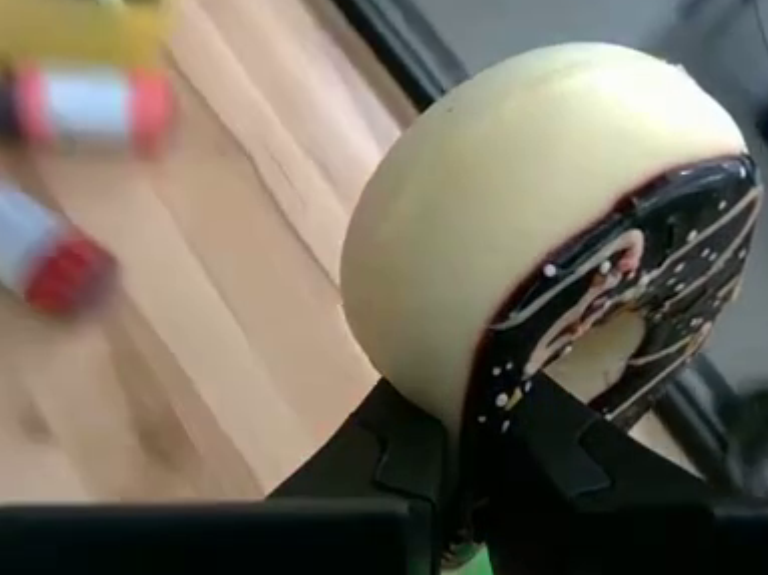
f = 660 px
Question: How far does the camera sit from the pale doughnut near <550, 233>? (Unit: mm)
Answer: 74 mm

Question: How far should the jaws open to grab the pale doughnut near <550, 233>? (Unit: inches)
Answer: 2.2 in

